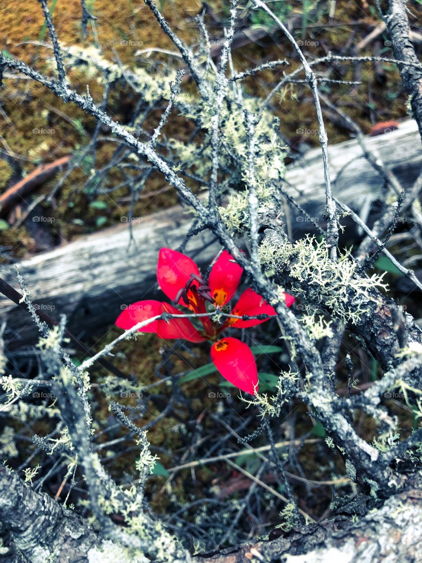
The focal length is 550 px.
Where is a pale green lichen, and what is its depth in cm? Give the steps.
Position in the image: (322, 277)
Opposite edges: (261, 243), (376, 302)
Apparent size = √((376 - 261)² + (302 - 243)²) = 129 px
Physical size ≈ 5.2 cm
Depth = focal length × physical size / apparent size = 550 × 5.2 / 129 = 22.2 cm
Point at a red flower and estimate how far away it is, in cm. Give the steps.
Position in the image: (197, 299)
Opposite edges: (158, 277), (256, 365)
Apparent size = √((256 - 158)² + (365 - 277)²) = 132 px
Physical size ≈ 6.4 cm
Depth = focal length × physical size / apparent size = 550 × 6.4 / 132 = 26.7 cm
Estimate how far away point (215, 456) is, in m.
0.312
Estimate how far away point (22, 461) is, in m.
0.300
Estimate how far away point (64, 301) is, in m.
0.301
